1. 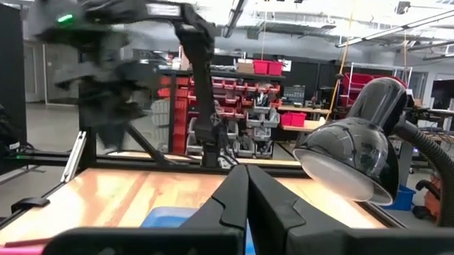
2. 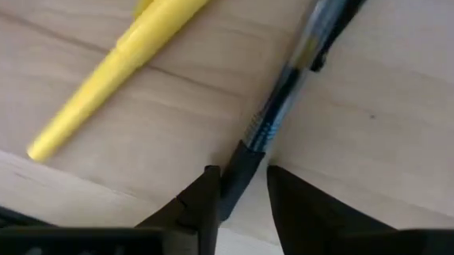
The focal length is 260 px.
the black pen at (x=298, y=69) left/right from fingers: right 1.3 cm
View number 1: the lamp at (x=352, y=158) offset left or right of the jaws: right 13.5 cm
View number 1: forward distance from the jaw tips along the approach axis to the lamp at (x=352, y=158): 15.9 cm
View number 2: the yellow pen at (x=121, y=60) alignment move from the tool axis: left 4.2 cm, up 4.8 cm
